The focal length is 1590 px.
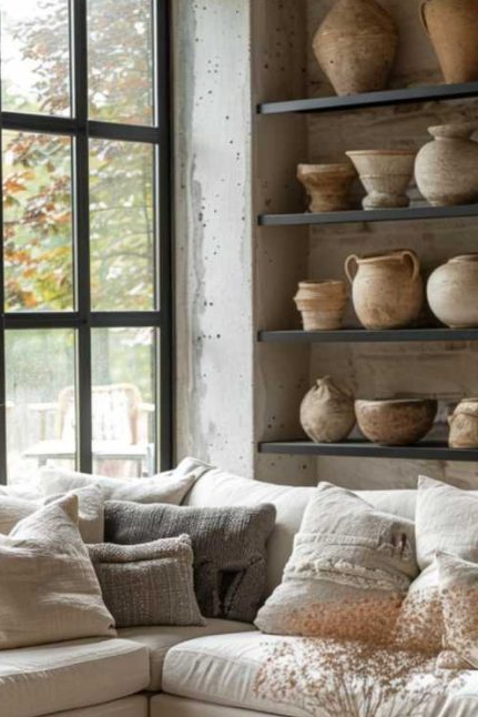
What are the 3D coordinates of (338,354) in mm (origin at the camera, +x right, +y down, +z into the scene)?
(399, -16, 6336)

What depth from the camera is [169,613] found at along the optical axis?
16.3ft

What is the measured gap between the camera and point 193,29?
634 cm

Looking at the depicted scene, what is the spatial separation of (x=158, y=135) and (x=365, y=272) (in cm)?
111

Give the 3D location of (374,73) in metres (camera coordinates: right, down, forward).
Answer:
(0.51, -1.06, 5.96)

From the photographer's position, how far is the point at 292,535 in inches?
202

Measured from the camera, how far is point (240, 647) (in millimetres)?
4612

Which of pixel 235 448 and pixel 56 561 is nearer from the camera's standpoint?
pixel 56 561

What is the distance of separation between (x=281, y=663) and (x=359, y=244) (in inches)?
88.0

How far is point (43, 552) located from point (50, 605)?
0.62 feet

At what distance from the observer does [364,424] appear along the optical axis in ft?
19.1

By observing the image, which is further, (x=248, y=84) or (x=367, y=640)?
(x=248, y=84)

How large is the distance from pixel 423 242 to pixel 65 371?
57.0 inches

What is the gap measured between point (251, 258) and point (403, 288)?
0.68m

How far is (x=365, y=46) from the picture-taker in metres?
5.92

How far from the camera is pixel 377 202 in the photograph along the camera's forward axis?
589 centimetres

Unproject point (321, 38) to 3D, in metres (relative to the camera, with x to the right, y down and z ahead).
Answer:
(0.31, -1.21, 6.03)

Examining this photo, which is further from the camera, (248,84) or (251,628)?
(248,84)

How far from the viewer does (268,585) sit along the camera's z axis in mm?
5129

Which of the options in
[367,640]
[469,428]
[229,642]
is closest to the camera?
[367,640]

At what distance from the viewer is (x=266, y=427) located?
6.21 m

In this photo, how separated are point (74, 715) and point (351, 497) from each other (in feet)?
3.69

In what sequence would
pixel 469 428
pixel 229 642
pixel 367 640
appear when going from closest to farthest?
1. pixel 367 640
2. pixel 229 642
3. pixel 469 428
